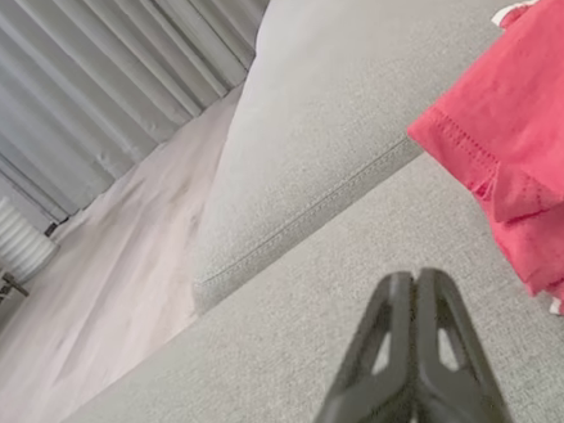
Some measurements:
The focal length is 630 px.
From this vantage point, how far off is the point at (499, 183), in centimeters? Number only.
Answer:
21.2
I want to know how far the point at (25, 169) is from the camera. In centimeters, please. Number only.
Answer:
406.3
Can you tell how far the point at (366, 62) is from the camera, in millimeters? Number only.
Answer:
706
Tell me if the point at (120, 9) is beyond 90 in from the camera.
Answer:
Yes.
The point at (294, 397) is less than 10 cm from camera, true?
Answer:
No.
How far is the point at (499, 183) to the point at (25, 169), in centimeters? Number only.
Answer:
415.5
